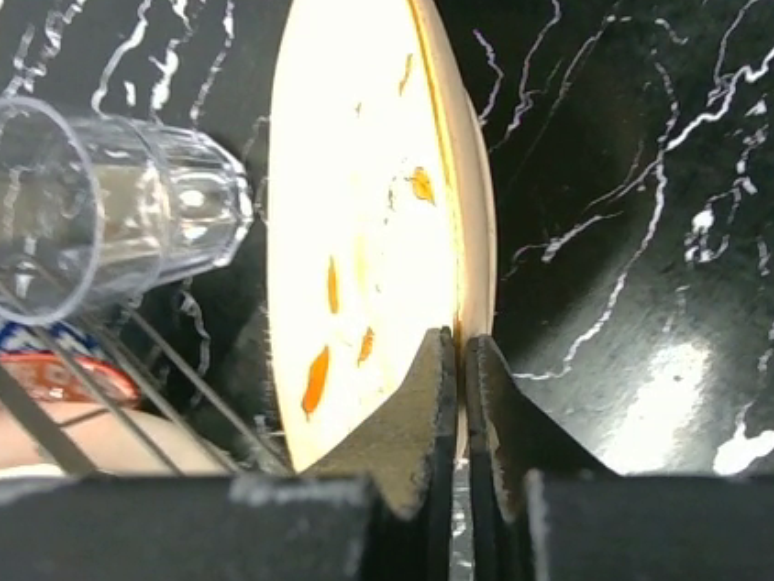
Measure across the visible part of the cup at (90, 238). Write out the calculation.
Real size ≈ 7.4 cm
Endpoints: (77, 309), (115, 117)
Size in the image = √((115 - 77)² + (309 - 117)²) = 196 px
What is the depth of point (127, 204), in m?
0.259
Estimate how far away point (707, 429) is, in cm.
26.1
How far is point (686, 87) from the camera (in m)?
0.252
